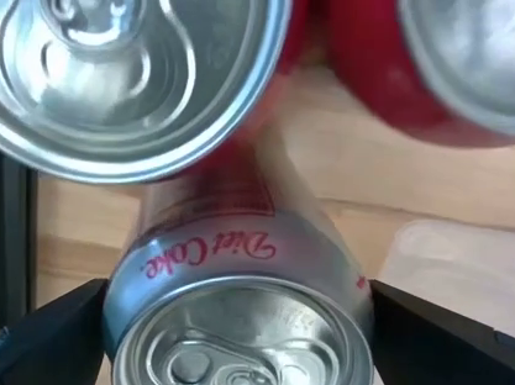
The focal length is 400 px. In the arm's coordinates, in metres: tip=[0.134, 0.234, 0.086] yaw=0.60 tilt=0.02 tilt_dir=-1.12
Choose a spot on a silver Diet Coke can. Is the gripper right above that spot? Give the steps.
Silver Diet Coke can: at (232, 333)
Spot straight below the gripper: (236, 295)
Gap right in the picture ≈ -0.003 m
Gap up in the picture ≈ 0.008 m (as if seen from straight overhead; perspective puts the point's pixel below the landing spot)
Picture right, in the arm's axes = (cos(yaw), sin(yaw)) = (cos(0.60), sin(0.60)) = (0.825, 0.565)
Picture up, in the arm's axes = (-sin(yaw), cos(yaw)) = (-0.565, 0.825)
Move = gap right · picture right + gap up · picture up = -0.003 · (0.825, 0.565) + 0.008 · (-0.565, 0.825) = (-0.007, 0.005) m
Target = tip + move = (0.134, 0.234) + (-0.007, 0.005) = (0.127, 0.239) m
Length of the move = √((-0.007)² + 0.005²) = 0.009 m
Lined up (within 0.02 m)? 0.009 < 0.02, so yes
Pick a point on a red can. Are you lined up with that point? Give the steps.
Red can: at (443, 62)
Spot straight below the gripper: (236, 295)
Gap right in the picture ≈ 0.024 m
Gap up in the picture ≈ 0.059 m
Picture right, in the arm's axes = (cos(yaw), sin(yaw)) = (cos(0.60), sin(0.60)) = (0.825, 0.565)
Picture up, in the arm's axes = (-sin(yaw), cos(yaw)) = (-0.565, 0.825)
Move = gap right · picture right + gap up · picture up = 0.024 · (0.825, 0.565) + 0.059 · (-0.565, 0.825) = (-0.014, 0.062) m
Target = tip + move = (0.134, 0.234) + (-0.014, 0.062) = (0.120, 0.296) m
Length of the move = √((-0.014)² + 0.062²) = 0.064 m
Lined up (within 0.02 m)? 0.064 ≥ 0.02, so no
